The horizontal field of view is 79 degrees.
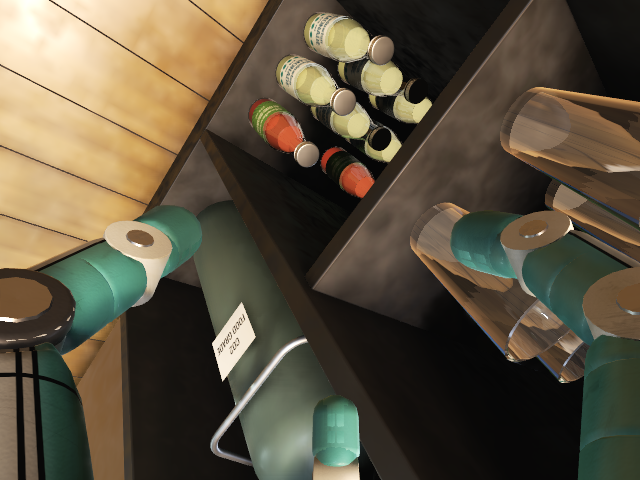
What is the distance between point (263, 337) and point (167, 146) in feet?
1.317

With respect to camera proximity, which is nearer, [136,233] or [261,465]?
[136,233]

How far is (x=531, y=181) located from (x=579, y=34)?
0.119 meters

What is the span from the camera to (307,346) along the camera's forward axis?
1.369 ft

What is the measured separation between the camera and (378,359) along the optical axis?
0.905 feet

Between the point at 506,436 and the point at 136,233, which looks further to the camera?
the point at 506,436

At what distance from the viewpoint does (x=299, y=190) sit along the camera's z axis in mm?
659

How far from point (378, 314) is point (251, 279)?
0.676 feet

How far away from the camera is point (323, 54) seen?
1.850 feet

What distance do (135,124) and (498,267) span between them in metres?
0.648

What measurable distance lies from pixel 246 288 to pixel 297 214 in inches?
4.54

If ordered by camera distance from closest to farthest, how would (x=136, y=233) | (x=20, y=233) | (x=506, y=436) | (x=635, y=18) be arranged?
1. (x=136, y=233)
2. (x=635, y=18)
3. (x=506, y=436)
4. (x=20, y=233)

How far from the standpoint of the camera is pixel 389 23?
1.724 feet

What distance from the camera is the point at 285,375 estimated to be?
388mm

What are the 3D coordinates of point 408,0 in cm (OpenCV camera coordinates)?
(9.7, -26.2, 42.3)

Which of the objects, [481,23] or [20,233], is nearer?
[481,23]

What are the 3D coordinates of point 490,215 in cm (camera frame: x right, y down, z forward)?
(4.9, -0.7, 11.0)

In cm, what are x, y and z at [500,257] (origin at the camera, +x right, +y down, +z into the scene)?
(4.8, 0.5, 10.2)

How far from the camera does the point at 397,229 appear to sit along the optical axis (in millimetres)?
312

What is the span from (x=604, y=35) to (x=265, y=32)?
1.451ft

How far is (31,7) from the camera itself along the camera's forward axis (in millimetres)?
498

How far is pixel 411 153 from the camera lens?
280 mm

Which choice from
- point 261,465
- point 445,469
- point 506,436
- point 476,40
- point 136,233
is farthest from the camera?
point 476,40
